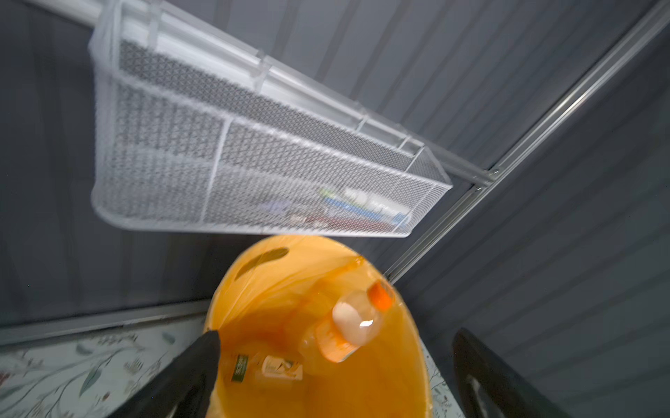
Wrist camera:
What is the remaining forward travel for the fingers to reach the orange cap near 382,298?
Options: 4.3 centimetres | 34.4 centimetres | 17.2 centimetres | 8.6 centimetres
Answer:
17.2 centimetres
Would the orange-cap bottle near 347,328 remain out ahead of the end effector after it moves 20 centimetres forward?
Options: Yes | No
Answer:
No
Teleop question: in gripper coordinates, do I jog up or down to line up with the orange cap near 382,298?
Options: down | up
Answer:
down
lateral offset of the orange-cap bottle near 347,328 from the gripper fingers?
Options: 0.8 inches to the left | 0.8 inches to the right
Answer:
0.8 inches to the right
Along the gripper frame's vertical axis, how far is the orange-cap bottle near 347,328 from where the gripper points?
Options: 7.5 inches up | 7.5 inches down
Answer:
7.5 inches down
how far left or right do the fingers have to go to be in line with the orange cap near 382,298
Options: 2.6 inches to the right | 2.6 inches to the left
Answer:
2.6 inches to the right
